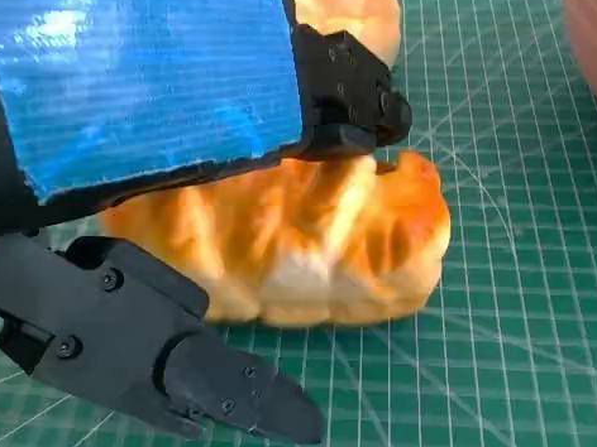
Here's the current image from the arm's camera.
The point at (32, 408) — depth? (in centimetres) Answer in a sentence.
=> I'd estimate 16.3 cm.
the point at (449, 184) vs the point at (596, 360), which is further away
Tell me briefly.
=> The point at (449, 184), I'd say.
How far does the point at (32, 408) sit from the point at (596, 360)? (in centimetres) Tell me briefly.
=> roughly 18.9 cm
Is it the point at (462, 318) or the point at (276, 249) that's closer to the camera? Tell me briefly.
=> The point at (276, 249), it seems.
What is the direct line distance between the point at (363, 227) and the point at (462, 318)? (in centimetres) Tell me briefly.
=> Roughly 5.8 cm in a straight line.
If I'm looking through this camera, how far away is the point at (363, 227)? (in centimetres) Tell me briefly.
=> 14.4 cm or so.
